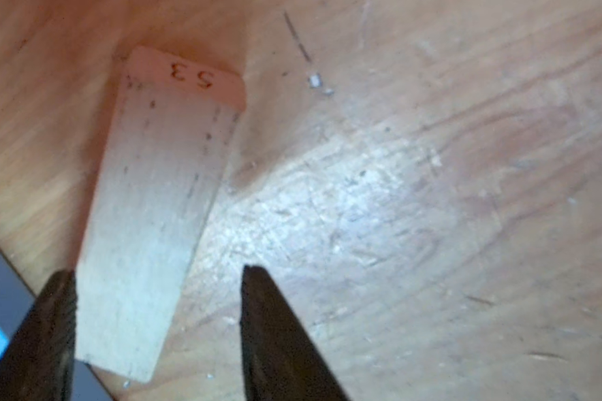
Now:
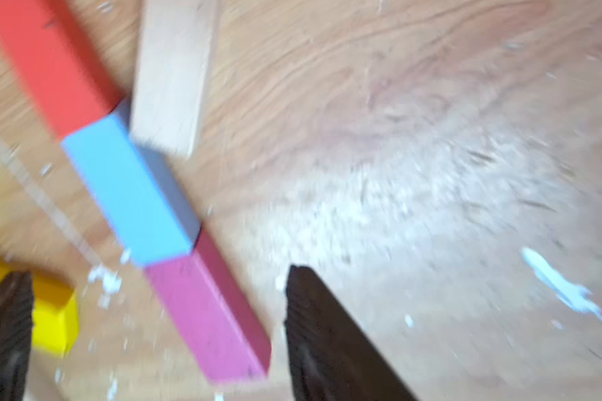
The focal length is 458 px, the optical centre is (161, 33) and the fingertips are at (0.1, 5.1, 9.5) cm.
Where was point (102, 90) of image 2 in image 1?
out of view
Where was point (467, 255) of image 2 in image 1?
out of view
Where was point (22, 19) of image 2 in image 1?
out of view
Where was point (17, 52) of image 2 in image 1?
out of view
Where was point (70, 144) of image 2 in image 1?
out of view
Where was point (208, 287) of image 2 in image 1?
out of view
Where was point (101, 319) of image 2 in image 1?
out of view
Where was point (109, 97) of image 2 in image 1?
out of view
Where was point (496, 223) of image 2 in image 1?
[499, 379]
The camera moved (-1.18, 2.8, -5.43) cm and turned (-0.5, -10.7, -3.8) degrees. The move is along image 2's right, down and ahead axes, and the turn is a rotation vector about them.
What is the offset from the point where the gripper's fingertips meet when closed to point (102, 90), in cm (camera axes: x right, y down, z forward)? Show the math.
Match in image 1: out of view, so can't triangulate
Estimated depth ≈ 18.0 cm
Right of the camera = (x - centre x) · depth / focal length = (102 - 161) · 18.0 / 458 = -2.3 cm
Down from the camera = (y - centre y) · depth / focal length = (90 - 33) · 18.0 / 458 = 2.2 cm
Offset = (right, down, depth) - fingertips = (-2.3, 2.2, 18.0) - (0.1, 5.1, 9.5) = (-2.4, -2.9, 8.5) cm
Would the fingertips close on that exact spot? no
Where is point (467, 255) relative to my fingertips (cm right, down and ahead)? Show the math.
Match in image 1: out of view, so can't triangulate
Estimated depth ≈ 16.2 cm
Right of the camera ≈ 10.9 cm
Down from the camera ≈ 7.3 cm
Offset = (right, down, depth) - fingertips = (10.9, 7.3, 16.2) - (0.1, 5.1, 9.5) = (10.8, 2.2, 6.7) cm
Would the fingertips close on that exact spot? no
